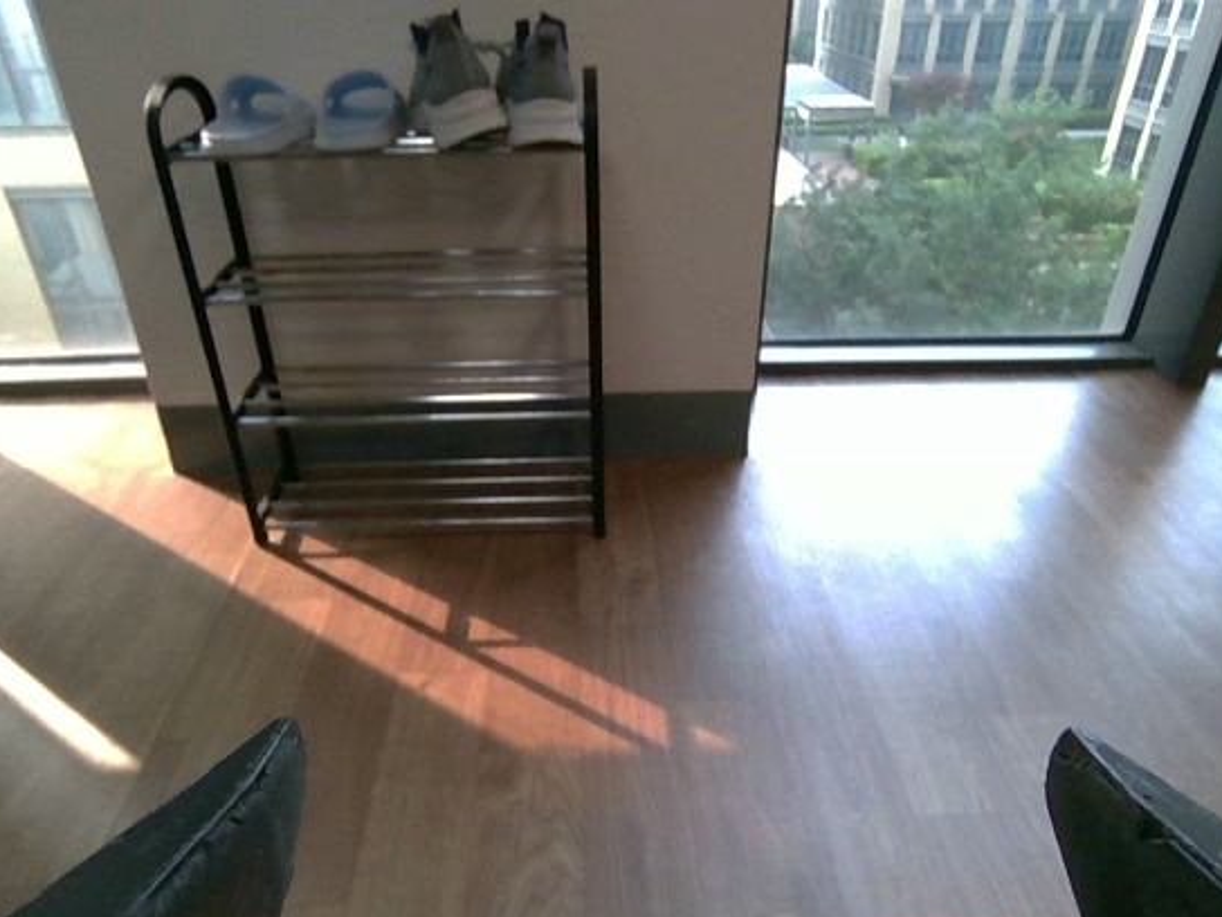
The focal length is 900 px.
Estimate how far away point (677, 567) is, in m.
1.21
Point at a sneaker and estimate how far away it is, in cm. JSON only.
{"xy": [452, 100], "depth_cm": 102.0}
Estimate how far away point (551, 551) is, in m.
1.24
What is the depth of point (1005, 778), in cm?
89.8
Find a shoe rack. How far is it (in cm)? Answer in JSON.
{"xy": [293, 484], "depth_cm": 140.5}
